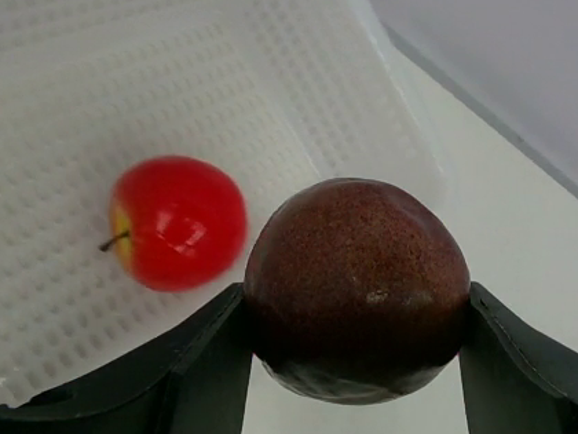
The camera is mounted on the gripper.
which one closer to camera, the spot at (86, 33) or the spot at (169, 342)? Answer in JSON.
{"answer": "spot at (169, 342)"}
What depth does the camera see the spot at (231, 352) at? Report lengths in cm. Answer in JSON.
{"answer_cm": 12.1}
Which is further into the scene, the spot at (380, 70) or the spot at (306, 376)? Answer in JSON.
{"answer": "spot at (380, 70)"}
Q: distance between the spot at (175, 98) and the spot at (306, 376)? Report lengths in cm. Answer in JSON.
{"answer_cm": 31.8}
